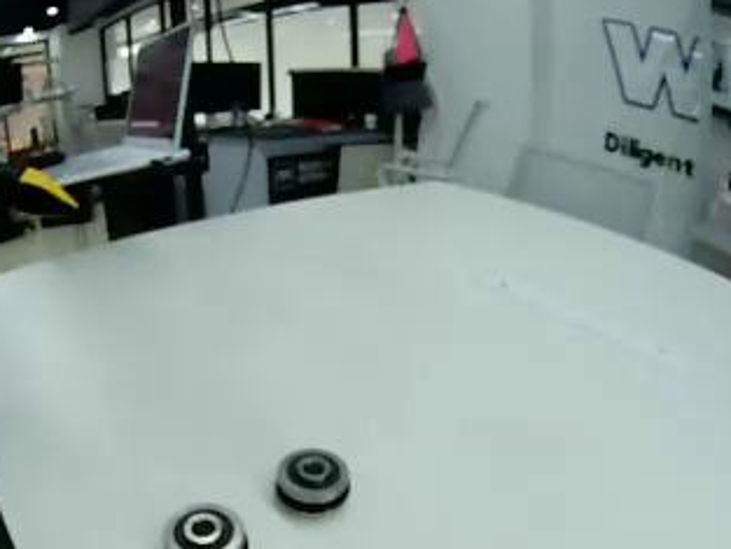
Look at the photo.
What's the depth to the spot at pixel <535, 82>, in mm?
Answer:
About 2195 millimeters.
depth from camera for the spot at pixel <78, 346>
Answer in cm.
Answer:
About 39.0 centimeters.
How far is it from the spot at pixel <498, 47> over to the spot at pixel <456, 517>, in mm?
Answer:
About 2415 millimeters.
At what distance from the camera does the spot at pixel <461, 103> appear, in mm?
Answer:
About 2408 millimeters.
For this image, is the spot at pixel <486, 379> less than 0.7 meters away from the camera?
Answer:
Yes.
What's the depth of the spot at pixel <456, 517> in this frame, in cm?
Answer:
About 26.4 centimeters.
